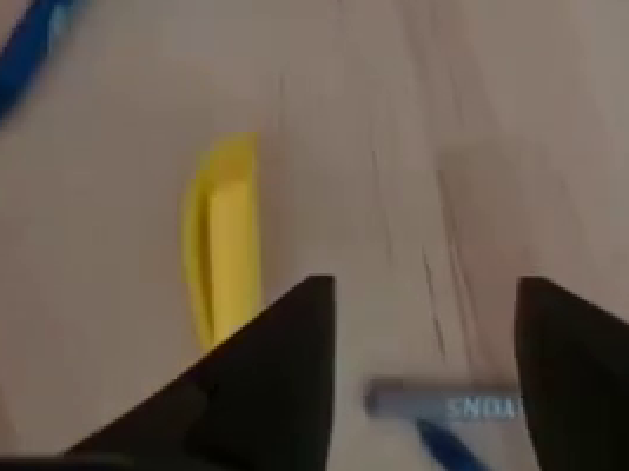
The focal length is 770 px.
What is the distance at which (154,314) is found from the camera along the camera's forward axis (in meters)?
0.179

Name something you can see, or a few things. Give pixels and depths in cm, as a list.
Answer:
- grey pen (441, 401): 18.6 cm
- yellow crayon (227, 236): 17.2 cm

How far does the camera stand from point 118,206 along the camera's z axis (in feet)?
0.572

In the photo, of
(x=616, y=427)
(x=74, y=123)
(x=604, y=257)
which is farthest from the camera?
(x=604, y=257)

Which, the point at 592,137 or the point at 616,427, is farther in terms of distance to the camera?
the point at 592,137

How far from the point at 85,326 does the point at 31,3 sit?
0.071 metres

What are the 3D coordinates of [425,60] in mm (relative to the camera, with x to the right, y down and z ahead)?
(27, -42, 179)

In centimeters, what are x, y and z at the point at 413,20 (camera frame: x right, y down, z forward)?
(2.4, -5.1, 17.7)

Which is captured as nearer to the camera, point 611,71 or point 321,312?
point 321,312

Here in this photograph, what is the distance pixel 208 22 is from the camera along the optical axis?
171mm

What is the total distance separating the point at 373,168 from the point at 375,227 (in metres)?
0.014

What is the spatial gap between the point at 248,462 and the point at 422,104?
0.133m

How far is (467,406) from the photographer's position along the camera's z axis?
0.614 ft

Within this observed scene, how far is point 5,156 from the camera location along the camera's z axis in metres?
0.170

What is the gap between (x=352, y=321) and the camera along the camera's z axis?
0.185m

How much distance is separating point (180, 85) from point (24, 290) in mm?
57

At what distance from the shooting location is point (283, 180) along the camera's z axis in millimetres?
178

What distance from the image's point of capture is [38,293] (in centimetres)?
17.5
